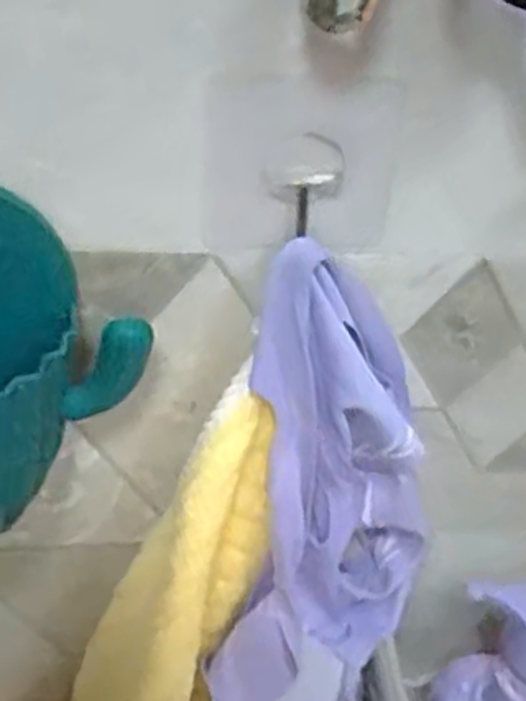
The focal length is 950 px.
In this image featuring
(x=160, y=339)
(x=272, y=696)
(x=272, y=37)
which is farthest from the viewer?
(x=272, y=696)

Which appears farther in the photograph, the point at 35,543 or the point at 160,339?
the point at 35,543

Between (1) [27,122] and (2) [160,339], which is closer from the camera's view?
(1) [27,122]

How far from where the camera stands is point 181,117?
0.296 metres

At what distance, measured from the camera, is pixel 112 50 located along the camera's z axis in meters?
0.278

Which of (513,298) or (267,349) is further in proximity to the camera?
(513,298)

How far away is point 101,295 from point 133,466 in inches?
3.32

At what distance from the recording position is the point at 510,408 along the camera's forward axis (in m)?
0.395

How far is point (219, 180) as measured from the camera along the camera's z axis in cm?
30.7

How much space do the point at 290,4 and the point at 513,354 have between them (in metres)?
0.172

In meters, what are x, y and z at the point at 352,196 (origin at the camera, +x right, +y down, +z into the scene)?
(0.031, -0.053, 0.320)

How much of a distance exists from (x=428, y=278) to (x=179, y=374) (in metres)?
0.099

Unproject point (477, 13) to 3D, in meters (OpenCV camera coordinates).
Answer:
(0.065, -0.102, 0.278)

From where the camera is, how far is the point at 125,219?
31.5cm

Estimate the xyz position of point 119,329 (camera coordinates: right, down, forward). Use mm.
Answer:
(-47, -7, 318)

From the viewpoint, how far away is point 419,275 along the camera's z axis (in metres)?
0.344

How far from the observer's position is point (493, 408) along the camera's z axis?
15.50 inches

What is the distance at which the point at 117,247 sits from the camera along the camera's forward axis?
32.2cm

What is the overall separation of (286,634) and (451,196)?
178 mm

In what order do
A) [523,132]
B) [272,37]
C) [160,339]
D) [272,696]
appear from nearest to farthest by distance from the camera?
[272,37] → [523,132] → [160,339] → [272,696]

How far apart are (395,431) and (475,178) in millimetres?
92

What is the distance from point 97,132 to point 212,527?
0.479 feet

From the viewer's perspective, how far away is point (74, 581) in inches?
16.75
